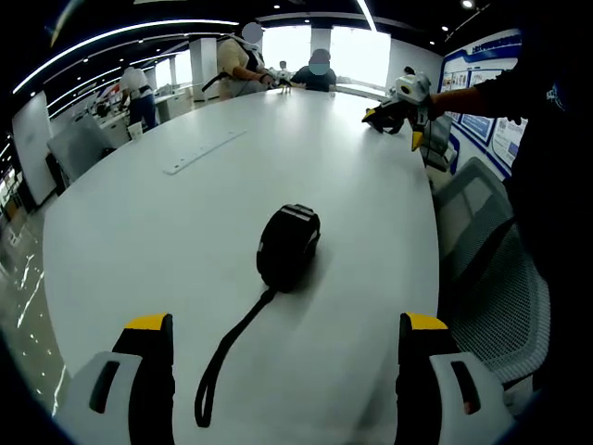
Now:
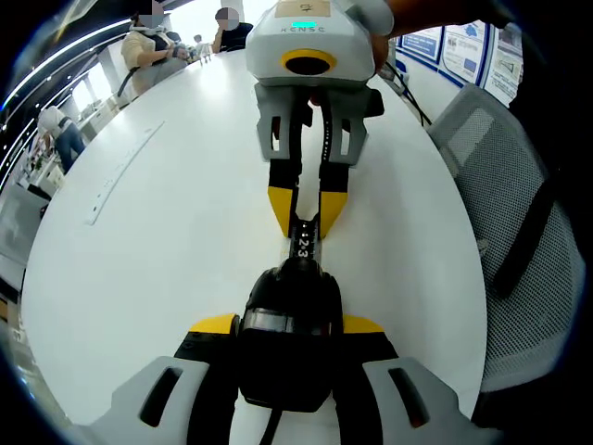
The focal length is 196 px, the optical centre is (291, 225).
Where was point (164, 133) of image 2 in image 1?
[243, 141]
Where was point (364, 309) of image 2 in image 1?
[335, 272]
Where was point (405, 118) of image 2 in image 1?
[419, 182]
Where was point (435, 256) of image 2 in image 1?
[397, 265]
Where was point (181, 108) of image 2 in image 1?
[259, 127]
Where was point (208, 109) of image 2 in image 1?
[280, 137]
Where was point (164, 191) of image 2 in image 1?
[237, 176]
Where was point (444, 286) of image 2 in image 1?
[398, 285]
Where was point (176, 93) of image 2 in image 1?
[256, 113]
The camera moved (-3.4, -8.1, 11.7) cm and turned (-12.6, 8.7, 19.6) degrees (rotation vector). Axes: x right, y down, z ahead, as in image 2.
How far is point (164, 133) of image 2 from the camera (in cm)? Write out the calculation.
Match in image 1: (243, 141)
Lens distortion: too large to triangulate
Estimated depth ~ 32.4 cm
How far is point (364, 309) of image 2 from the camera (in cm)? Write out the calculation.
Match in image 1: (335, 272)
Lens distortion: too large to triangulate
Estimated depth ~ 14.7 cm
